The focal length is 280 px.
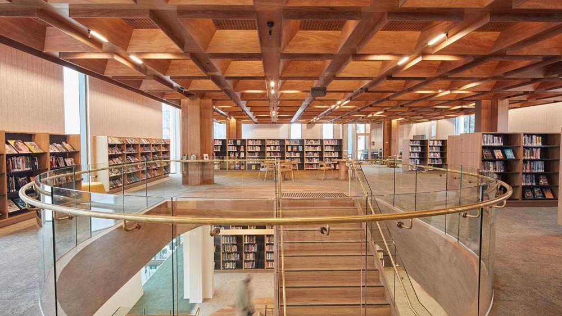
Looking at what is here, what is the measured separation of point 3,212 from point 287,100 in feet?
24.6

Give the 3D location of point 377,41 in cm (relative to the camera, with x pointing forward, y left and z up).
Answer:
(422, -149, 178)

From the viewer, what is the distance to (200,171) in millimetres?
7730

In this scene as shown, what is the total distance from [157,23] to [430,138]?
66.0 feet

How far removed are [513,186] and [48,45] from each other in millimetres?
10769

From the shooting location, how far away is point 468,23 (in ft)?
11.8

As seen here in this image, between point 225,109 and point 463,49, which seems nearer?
point 463,49

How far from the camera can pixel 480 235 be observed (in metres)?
2.37

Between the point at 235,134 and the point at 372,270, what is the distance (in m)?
12.7

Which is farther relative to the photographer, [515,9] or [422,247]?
[422,247]

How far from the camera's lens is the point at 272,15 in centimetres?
352

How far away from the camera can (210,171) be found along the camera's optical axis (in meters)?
7.87

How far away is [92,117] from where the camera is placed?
25.9 feet

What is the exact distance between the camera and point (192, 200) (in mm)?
5477

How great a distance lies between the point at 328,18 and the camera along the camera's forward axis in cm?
337

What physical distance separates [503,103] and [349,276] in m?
7.88

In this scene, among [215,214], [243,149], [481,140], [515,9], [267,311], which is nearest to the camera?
[267,311]

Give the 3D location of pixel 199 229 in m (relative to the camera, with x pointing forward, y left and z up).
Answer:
(3.62, 1.07, -0.94)

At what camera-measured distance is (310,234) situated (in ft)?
11.6

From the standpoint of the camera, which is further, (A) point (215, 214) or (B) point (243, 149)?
(B) point (243, 149)

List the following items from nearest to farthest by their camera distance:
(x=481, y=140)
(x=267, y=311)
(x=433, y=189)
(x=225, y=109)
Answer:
1. (x=267, y=311)
2. (x=433, y=189)
3. (x=481, y=140)
4. (x=225, y=109)

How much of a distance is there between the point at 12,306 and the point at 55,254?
1193 millimetres

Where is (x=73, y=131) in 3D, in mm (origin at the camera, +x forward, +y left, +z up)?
(7551, 5695, 732)
